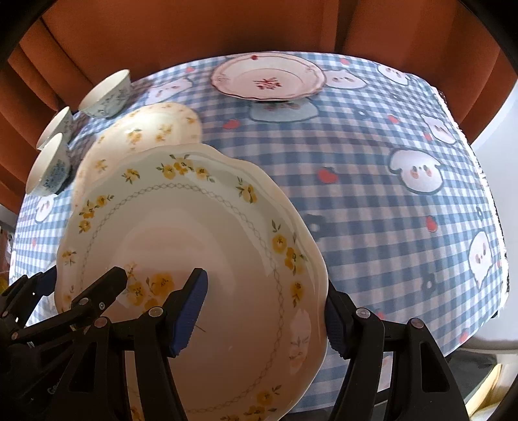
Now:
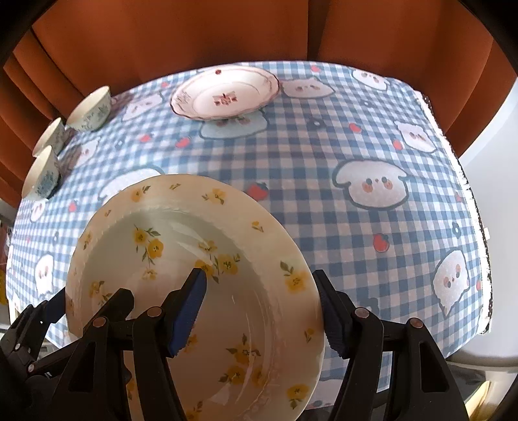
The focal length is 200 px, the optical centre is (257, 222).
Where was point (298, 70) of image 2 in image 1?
[330, 61]
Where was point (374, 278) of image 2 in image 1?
[430, 255]
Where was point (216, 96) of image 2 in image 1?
[257, 81]
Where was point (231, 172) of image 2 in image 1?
[297, 154]
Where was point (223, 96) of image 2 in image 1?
[265, 81]
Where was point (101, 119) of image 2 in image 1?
[120, 104]
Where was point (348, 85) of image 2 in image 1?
[376, 78]
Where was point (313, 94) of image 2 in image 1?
[349, 85]
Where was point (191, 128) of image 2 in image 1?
[237, 111]
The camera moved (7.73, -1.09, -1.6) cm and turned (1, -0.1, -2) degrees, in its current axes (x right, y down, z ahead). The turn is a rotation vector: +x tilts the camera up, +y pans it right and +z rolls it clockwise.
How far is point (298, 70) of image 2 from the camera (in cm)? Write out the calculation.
Match in image 1: (330, 61)
Lens distortion: too large to triangulate
Estimated depth ≈ 31.5 cm
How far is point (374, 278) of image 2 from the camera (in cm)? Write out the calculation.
Match in image 1: (430, 255)
Lens distortion: too large to triangulate
Estimated depth ≈ 18.0 cm
